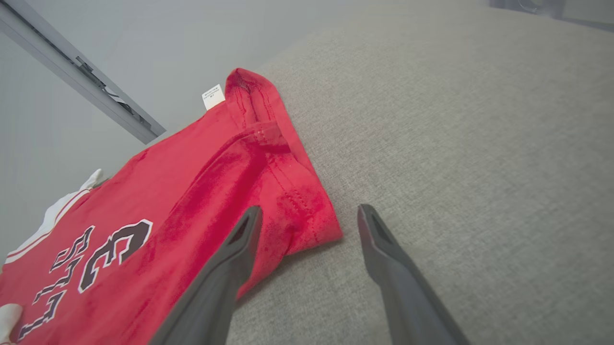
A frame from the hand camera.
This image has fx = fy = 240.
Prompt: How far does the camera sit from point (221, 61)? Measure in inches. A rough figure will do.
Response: 22 in.

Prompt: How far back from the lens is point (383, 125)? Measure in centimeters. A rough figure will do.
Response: 14 cm.

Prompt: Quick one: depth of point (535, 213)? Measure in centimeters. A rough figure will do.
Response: 9 cm.

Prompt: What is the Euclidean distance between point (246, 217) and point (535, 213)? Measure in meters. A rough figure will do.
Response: 0.11 m.

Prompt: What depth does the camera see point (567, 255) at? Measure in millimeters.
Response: 75 mm.

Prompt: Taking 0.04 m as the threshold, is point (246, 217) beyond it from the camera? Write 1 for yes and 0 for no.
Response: 1

